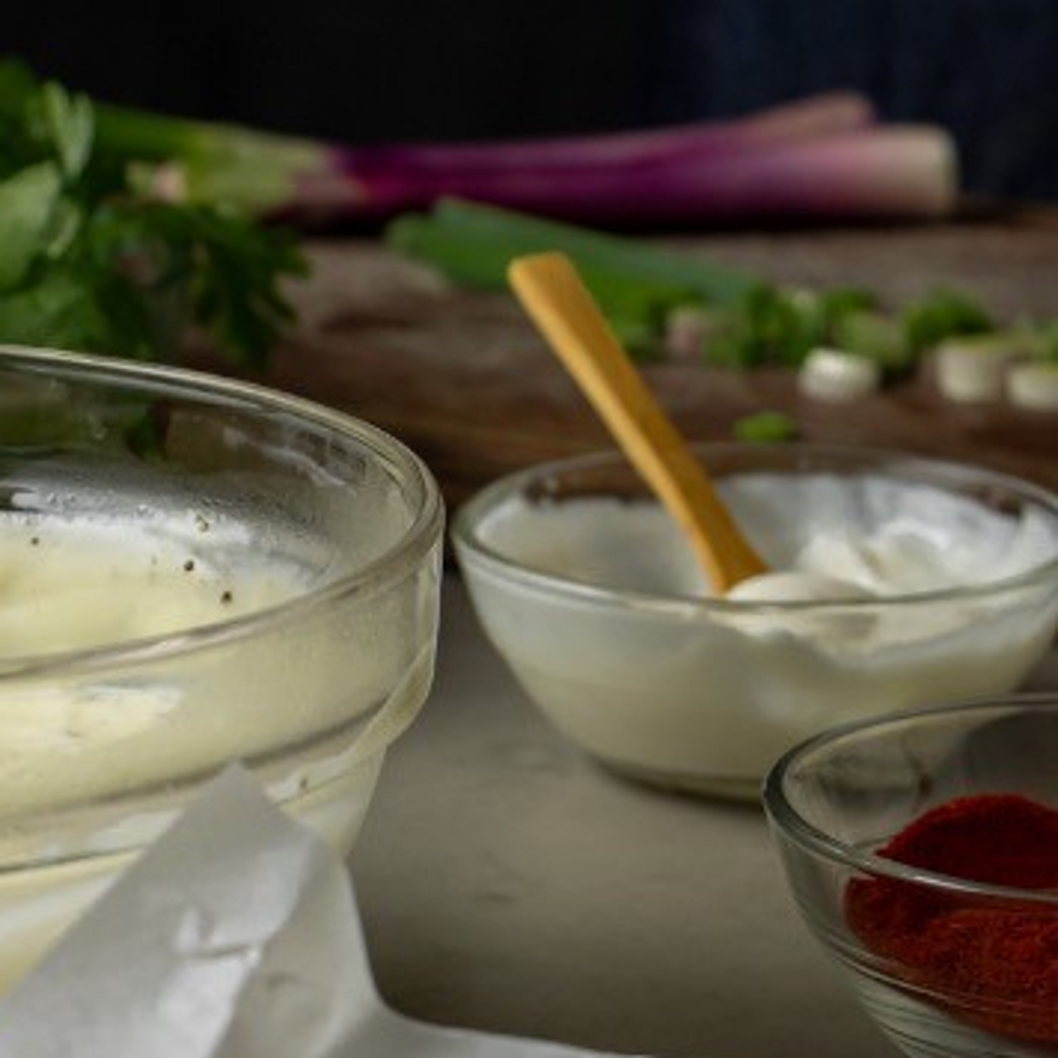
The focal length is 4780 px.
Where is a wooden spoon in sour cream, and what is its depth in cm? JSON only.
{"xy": [631, 414], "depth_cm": 75.7}
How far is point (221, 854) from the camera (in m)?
0.536
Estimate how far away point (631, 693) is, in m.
0.698
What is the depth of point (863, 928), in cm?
58.8
